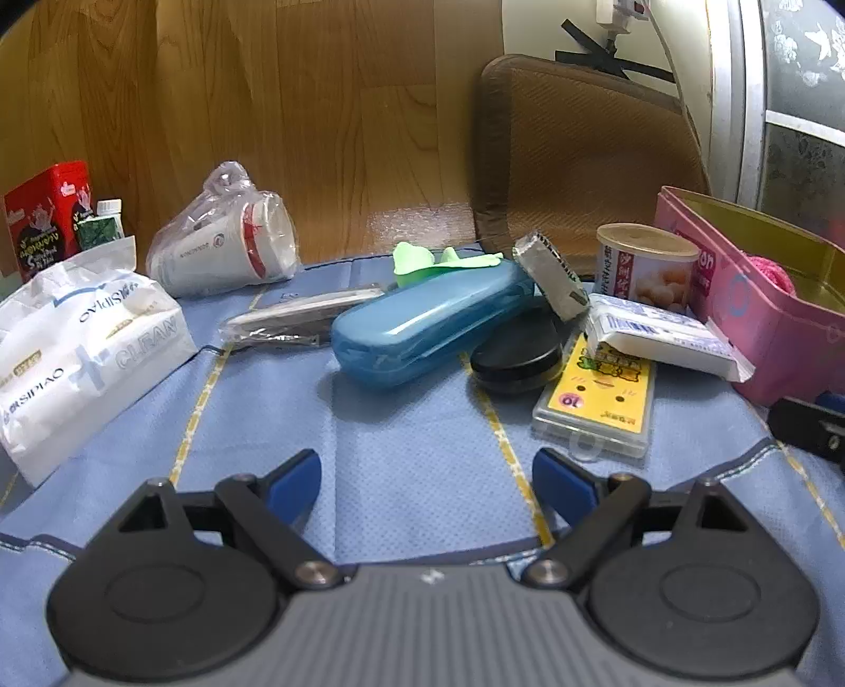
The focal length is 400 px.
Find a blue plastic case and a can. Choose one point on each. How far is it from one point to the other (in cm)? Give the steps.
Blue plastic case: at (428, 323), depth ≈ 19.2 cm
Can: at (645, 265), depth ≈ 23.7 cm
Gap across the image ≈ 15.5 cm
Depth gap = 23.7 − 19.2 = 4.5 cm
Distance = √(gap across the image² + depth gap²) = √(15.5² + 4.5²) = 16.1 cm
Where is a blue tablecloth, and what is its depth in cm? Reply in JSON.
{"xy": [412, 455], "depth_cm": 16.4}
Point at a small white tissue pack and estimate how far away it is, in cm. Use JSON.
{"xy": [663, 331], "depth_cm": 19.2}
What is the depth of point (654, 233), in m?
0.271
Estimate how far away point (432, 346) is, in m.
0.195
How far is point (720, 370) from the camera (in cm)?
17.6
